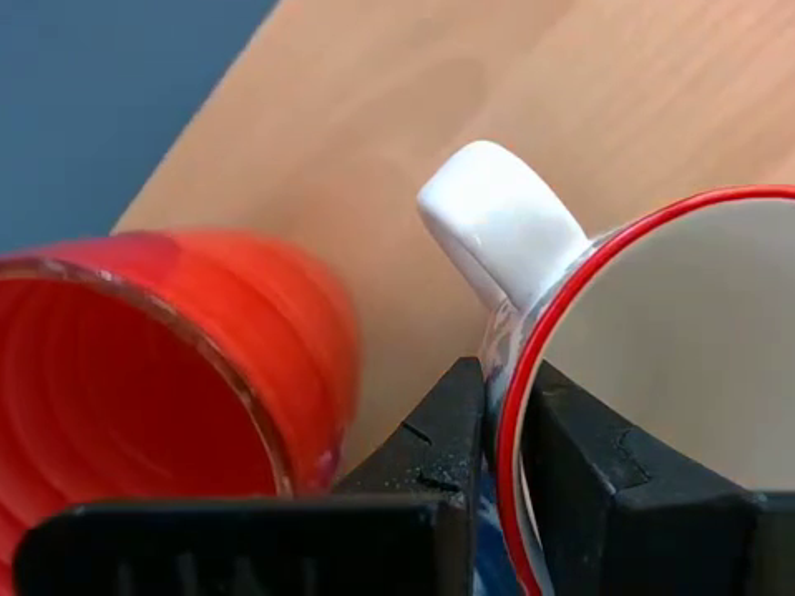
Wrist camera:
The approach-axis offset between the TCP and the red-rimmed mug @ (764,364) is 1.1 centimetres.
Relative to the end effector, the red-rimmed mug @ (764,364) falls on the right.
